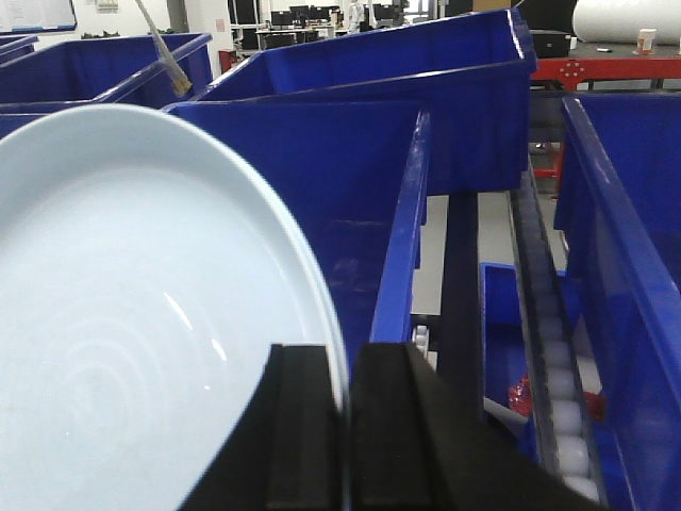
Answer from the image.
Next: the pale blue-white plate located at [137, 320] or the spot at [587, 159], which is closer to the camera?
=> pale blue-white plate located at [137, 320]
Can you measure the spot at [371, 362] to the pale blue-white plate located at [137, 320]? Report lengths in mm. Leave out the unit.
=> 111
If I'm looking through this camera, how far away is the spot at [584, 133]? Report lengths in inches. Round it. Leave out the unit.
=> 20
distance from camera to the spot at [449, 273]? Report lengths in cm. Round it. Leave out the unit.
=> 59
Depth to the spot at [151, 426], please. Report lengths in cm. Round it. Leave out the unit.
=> 17
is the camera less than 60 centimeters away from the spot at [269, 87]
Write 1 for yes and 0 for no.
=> 0
